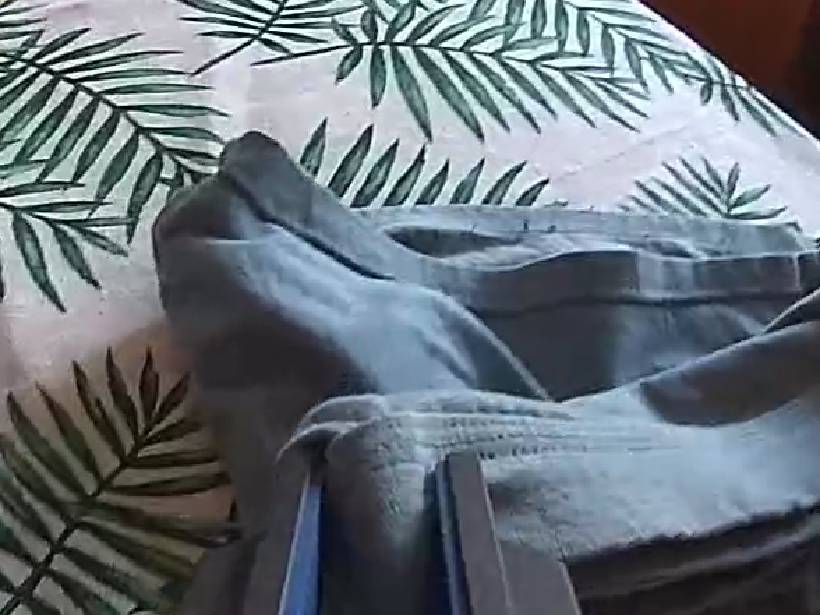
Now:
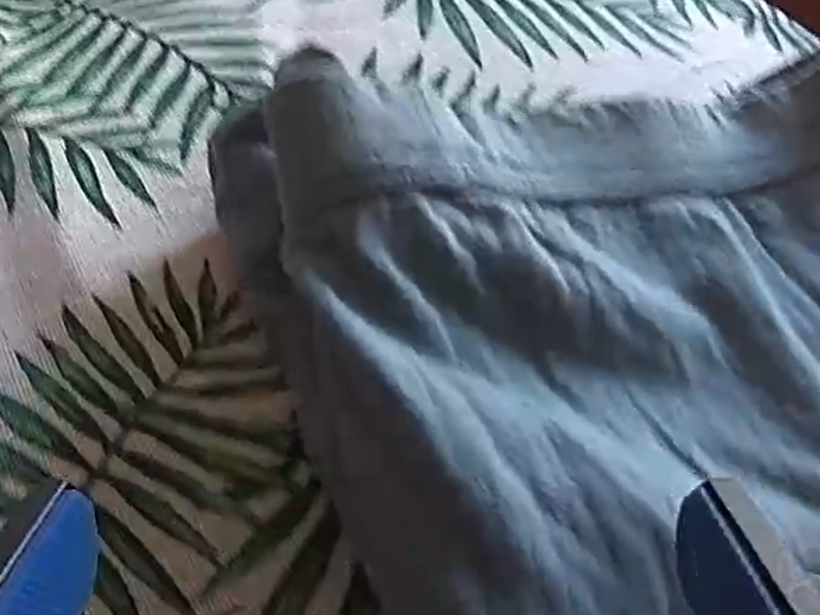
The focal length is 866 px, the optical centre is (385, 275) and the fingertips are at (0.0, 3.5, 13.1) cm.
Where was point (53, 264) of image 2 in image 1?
out of view
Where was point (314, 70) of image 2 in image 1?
[258, 157]
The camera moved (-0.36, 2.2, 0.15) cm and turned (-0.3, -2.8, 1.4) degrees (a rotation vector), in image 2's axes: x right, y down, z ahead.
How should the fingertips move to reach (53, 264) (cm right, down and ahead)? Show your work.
Match in image 1: out of view, so can't triangulate
Depth ~ 20.3 cm
Right of the camera ~ -8.2 cm
Down from the camera ~ -0.3 cm
From the fingertips = (right, down, depth) - fingertips = (-8.2, -0.3, 20.3) - (0.0, 3.5, 13.1) = (-8.2, -3.8, 7.2) cm
Between the fingers? no
